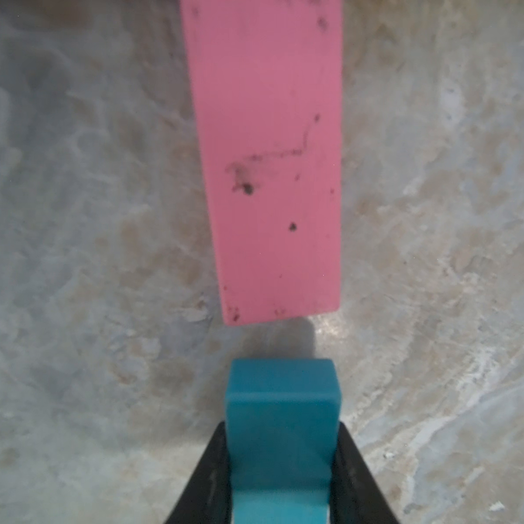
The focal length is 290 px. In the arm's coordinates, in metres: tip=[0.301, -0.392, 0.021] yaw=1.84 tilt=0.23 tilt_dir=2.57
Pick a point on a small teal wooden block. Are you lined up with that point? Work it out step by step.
Small teal wooden block: at (279, 390)
Going straight down, the gripper lands at: (282, 431)
Gap right in the picture ≈ -0.003 m
Gap up in the picture ≈ 0.027 m
Picture right, in the arm's axes = (cos(yaw), sin(yaw)) = (cos(1.84), sin(1.84)) = (-0.266, 0.964)
Picture up, in the arm's axes = (-sin(yaw), cos(yaw)) = (-0.964, -0.266)
Move = gap right * picture right + gap up * picture up = -0.003 * (-0.266, 0.964) + 0.027 * (-0.964, -0.266) = (-0.025, -0.010) m
Goal = tip + move = (0.301, -0.392) + (-0.025, -0.010) = (0.276, -0.402) m
Length of the move = sqrt((-0.025)^2 + (-0.010)^2) = 0.027 m
Lined up (within 0.02 m)? 0.027 >= 0.02, so no
